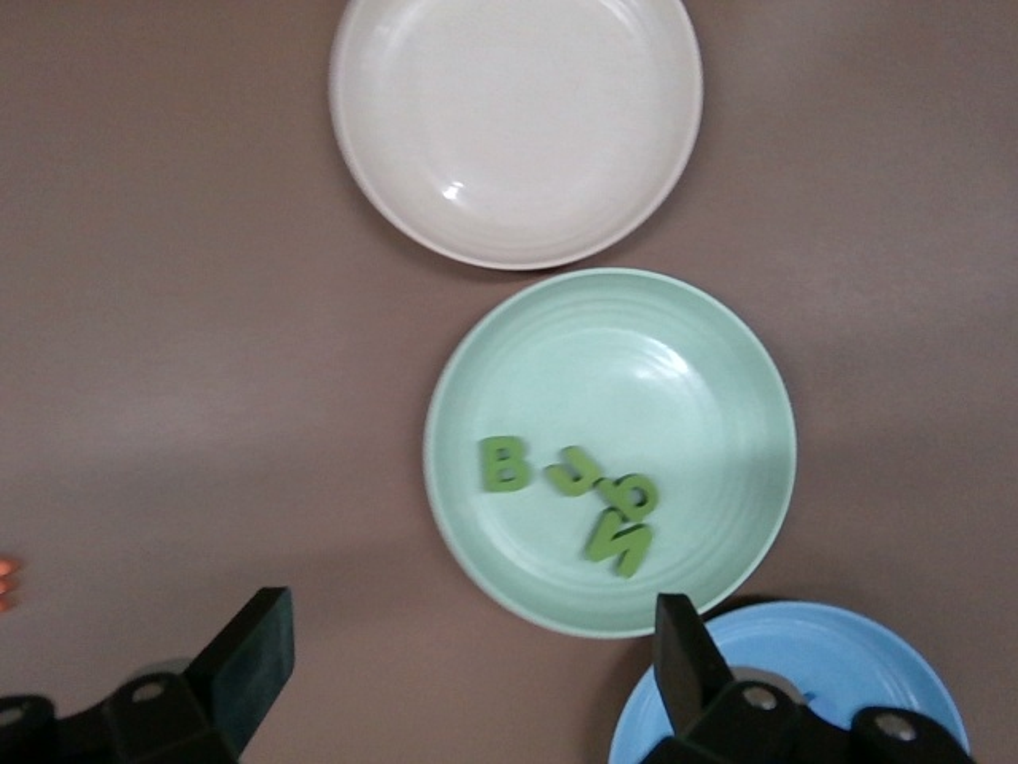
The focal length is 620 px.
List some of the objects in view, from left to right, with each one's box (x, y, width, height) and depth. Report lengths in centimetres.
- white plate: [329, 0, 374, 269], 34.9 cm
- light green plate: [425, 269, 370, 368], 34.8 cm
- green letter: [480, 436, 50, 56], 34.3 cm
- green letter: [544, 446, 59, 51], 34.8 cm
- green letter: [585, 508, 67, 70], 34.5 cm
- green letter: [596, 474, 63, 48], 34.8 cm
- blue plate: [609, 602, 360, 162], 34.4 cm

